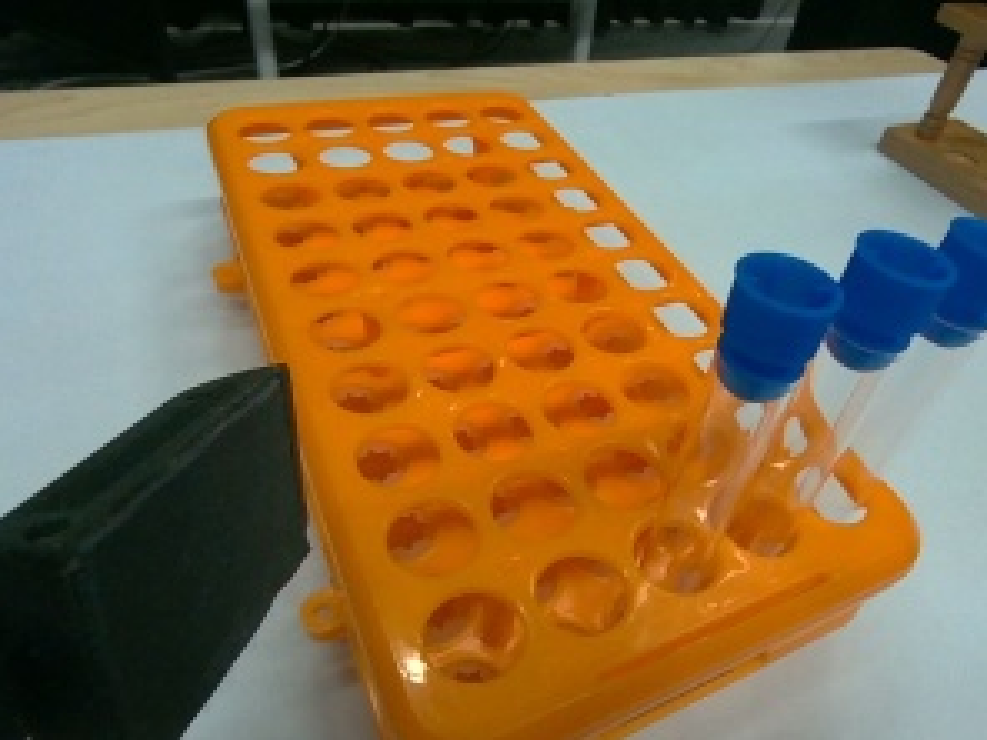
The straight-line distance between the blue cap at x=785, y=295 and the orange rack at x=485, y=321 is 0.11m.
At its longest, the blue cap at x=785, y=295 measures roughly 0.02m.
The z-distance from the camera to the orange rack at x=485, y=321 is 0.20m.
The depth at the blue cap at x=785, y=295 is 0.11m.
